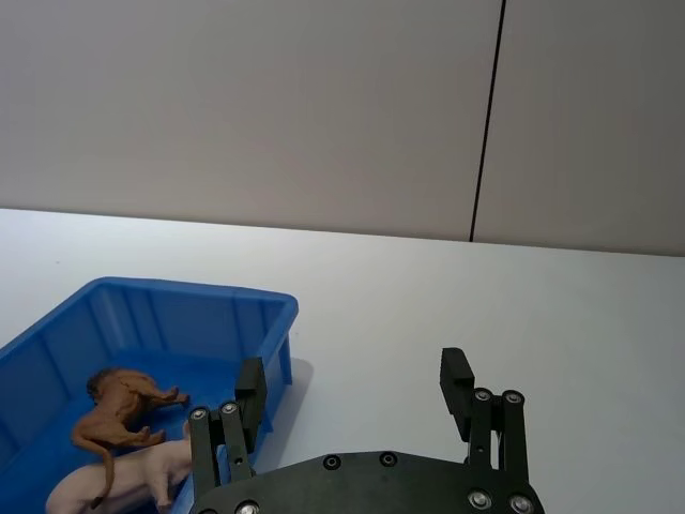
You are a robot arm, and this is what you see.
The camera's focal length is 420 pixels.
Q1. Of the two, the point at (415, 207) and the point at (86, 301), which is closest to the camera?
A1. The point at (86, 301)

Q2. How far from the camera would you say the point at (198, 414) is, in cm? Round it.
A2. 15 cm

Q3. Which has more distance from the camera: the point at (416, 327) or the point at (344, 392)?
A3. The point at (416, 327)

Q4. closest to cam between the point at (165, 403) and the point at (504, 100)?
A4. The point at (165, 403)

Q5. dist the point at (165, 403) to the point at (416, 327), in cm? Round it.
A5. 23 cm

